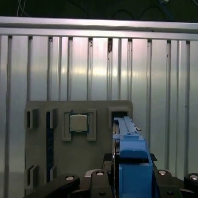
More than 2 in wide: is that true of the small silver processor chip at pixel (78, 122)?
nope

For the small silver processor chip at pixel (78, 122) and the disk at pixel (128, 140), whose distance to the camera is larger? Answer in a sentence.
Comparing how far the small silver processor chip at pixel (78, 122) and the disk at pixel (128, 140) are from the camera, the farther is the small silver processor chip.

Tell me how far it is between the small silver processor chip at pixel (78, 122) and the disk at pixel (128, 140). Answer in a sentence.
Going straight from the small silver processor chip at pixel (78, 122) to the disk at pixel (128, 140) covers 21.6 cm.

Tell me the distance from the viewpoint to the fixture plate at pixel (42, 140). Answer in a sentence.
Seen from the camera, the fixture plate at pixel (42, 140) lies at a depth of 34.0 cm.

